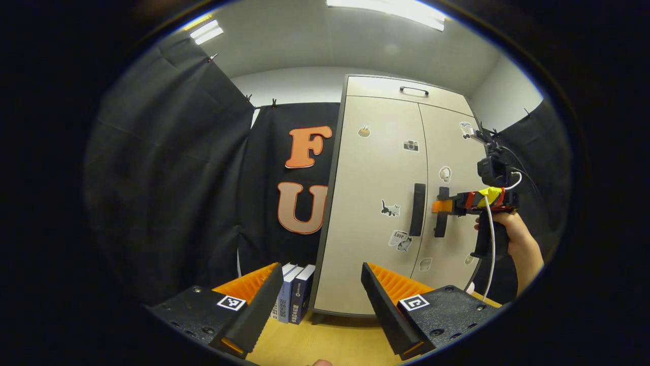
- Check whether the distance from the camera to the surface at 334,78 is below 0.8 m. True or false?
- False.
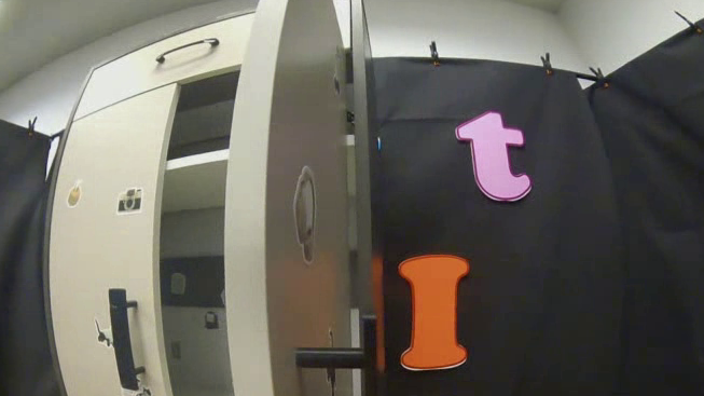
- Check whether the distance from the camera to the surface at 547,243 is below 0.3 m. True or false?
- False.
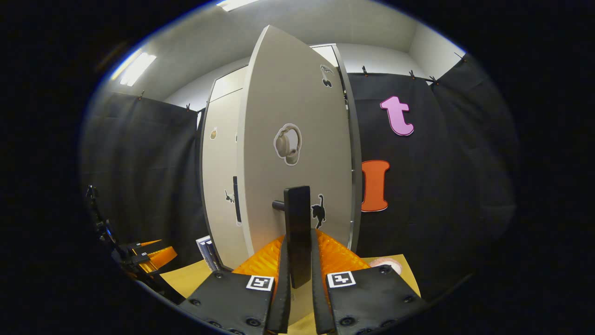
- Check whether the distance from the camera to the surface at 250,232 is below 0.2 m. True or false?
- True.
